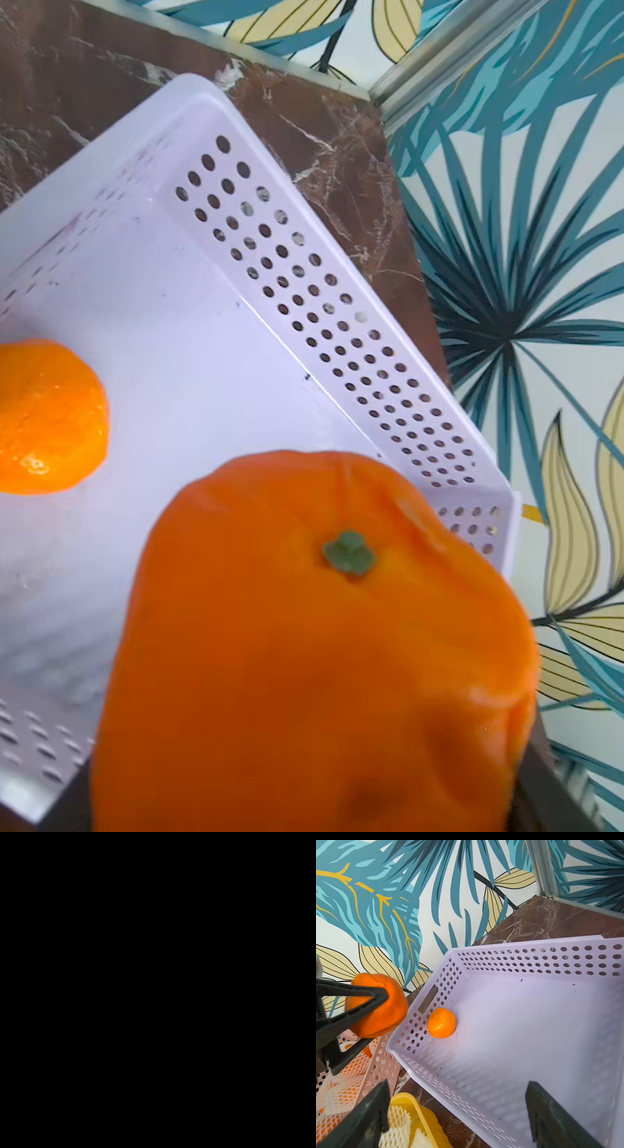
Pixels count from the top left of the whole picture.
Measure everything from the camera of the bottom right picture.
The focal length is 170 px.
To line the gripper up with the purple basket near [533, 957], it needs to move 0.133 m right.
For the fingertips to be even with the purple basket near [533, 957], the arm must advance 0.232 m.
In end-effector coordinates, the vertical delta from the gripper's pointing axis to the purple basket near [533, 957] is 0.004 m up.
